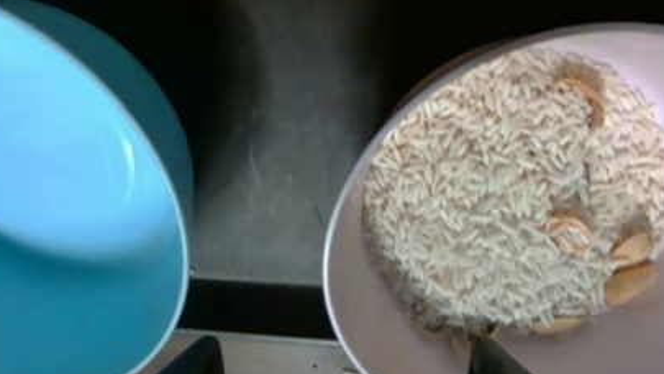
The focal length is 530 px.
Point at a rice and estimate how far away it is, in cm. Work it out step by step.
Location: (502, 155)
Edge pixels: (380, 268), (660, 128)
Size in pixels = sqrt((660 - 380)^2 + (268 - 128)^2) = 313 px
True size ≈ 9.2 cm
Distance from the camera = focal length * true size / size in pixels = 530 * 9.2 / 313 = 15.6 cm
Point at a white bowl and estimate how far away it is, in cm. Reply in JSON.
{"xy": [663, 348], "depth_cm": 15.7}
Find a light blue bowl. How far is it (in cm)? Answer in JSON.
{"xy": [7, 191], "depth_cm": 17.3}
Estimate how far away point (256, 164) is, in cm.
17.0
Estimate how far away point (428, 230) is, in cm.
16.6
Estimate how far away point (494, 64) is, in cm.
14.8
